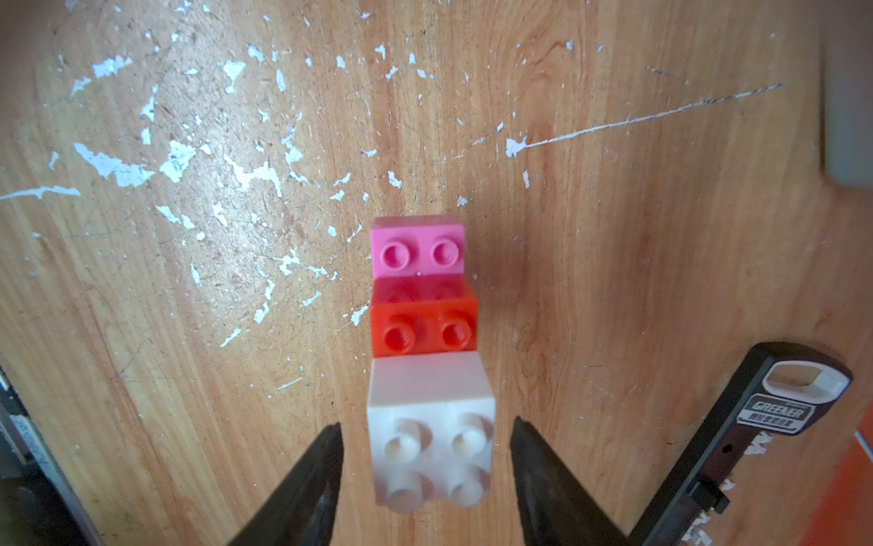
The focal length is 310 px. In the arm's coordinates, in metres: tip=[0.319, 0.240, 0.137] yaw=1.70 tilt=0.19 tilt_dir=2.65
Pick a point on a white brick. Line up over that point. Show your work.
White brick: at (430, 426)
Going straight down, the gripper lands at: (429, 440)
Error right in the picture ≈ -0.002 m
Error up in the picture ≈ 0.018 m
Picture right, in the arm's axes = (cos(yaw), sin(yaw)) = (cos(1.70), sin(1.70)) = (-0.129, 0.992)
Picture up, in the arm's axes = (-sin(yaw), cos(yaw)) = (-0.992, -0.129)
Move = error right · picture right + error up · picture up = -0.002 · (-0.129, 0.992) + 0.018 · (-0.992, -0.129) = (-0.018, -0.004) m
Goal = tip + move = (0.319, 0.240) + (-0.018, -0.004) = (0.301, 0.236) m
Length of the move = √((-0.018)² + (-0.004)²) = 0.018 m
Lined up before moving (within 0.02 m)? 0.018 < 0.02, so yes
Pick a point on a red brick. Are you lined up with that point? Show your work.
Red brick: at (426, 326)
Going straight down, the gripper lands at: (429, 440)
Error right in the picture ≈ -0.001 m
Error up in the picture ≈ 0.034 m
Picture right, in the arm's axes = (cos(yaw), sin(yaw)) = (cos(1.70), sin(1.70)) = (-0.129, 0.992)
Picture up, in the arm's axes = (-sin(yaw), cos(yaw)) = (-0.992, -0.129)
Move = error right · picture right + error up · picture up = -0.001 · (-0.129, 0.992) + 0.034 · (-0.992, -0.129) = (-0.034, -0.005) m
Goal = tip + move = (0.319, 0.240) + (-0.034, -0.005) = (0.285, 0.235) m
Length of the move = √((-0.034)² + (-0.005)²) = 0.034 m
Lined up (within 0.02 m)? 0.034 ≥ 0.02, so no
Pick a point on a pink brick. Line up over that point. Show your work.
Pink brick: at (419, 246)
Going straight down, the gripper lands at: (429, 440)
Error right in the picture ≈ -0.001 m
Error up in the picture ≈ 0.053 m
Picture right, in the arm's axes = (cos(yaw), sin(yaw)) = (cos(1.70), sin(1.70)) = (-0.129, 0.992)
Picture up, in the arm's axes = (-sin(yaw), cos(yaw)) = (-0.992, -0.129)
Move = error right · picture right + error up · picture up = -0.001 · (-0.129, 0.992) + 0.053 · (-0.992, -0.129) = (-0.052, -0.008) m
Goal = tip + move = (0.319, 0.240) + (-0.052, -0.008) = (0.267, 0.232) m
Length of the move = √((-0.052)² + (-0.008)²) = 0.053 m
Lined up before moving (within 0.02 m)? 0.053 ≥ 0.02, so no
